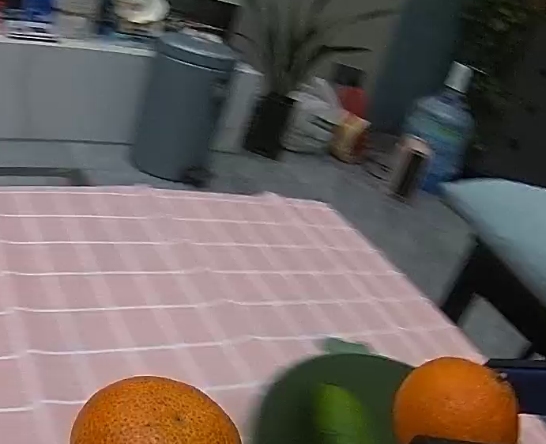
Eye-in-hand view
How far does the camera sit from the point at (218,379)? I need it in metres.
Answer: 0.40
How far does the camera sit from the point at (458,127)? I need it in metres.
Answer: 2.41
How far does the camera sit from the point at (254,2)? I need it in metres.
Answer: 2.04
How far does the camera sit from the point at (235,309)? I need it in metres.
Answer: 0.49
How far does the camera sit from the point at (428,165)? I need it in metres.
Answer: 2.45
